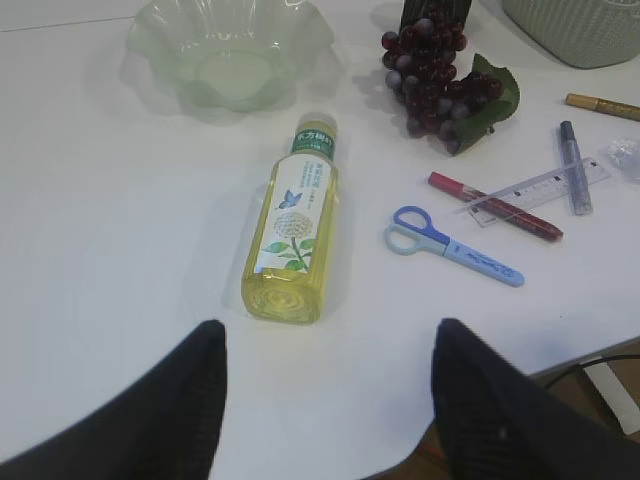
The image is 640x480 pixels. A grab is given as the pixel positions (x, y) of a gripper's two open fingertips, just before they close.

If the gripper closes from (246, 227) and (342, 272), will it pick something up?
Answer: Yes

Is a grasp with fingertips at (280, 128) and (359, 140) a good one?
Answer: No

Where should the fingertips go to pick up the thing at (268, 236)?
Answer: [[257, 196], [349, 209]]

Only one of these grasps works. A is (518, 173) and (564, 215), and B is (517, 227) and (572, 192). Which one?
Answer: A

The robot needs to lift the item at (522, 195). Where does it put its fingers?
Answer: [[524, 175], [562, 210]]

